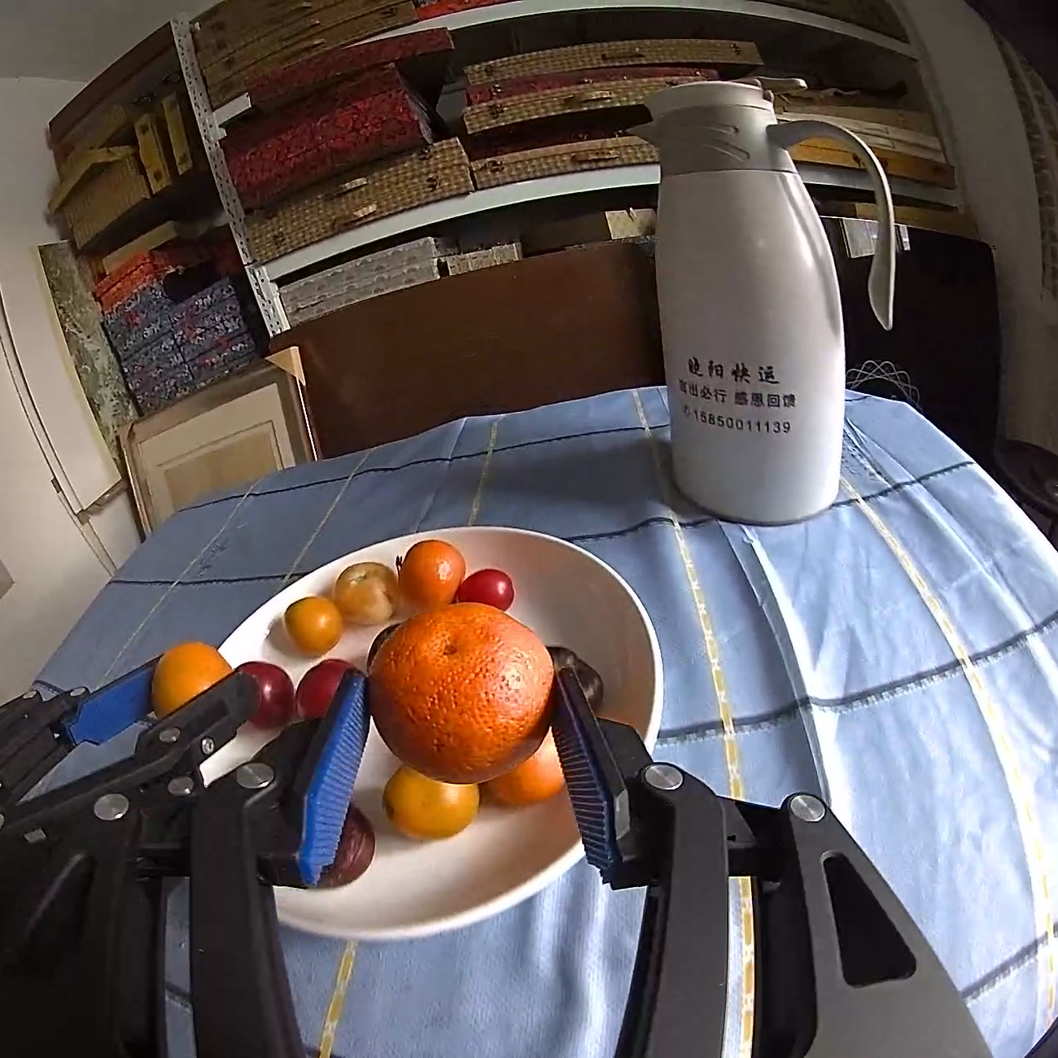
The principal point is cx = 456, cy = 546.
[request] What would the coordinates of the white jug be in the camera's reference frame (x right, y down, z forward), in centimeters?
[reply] [16.9, -14.5, 23.2]
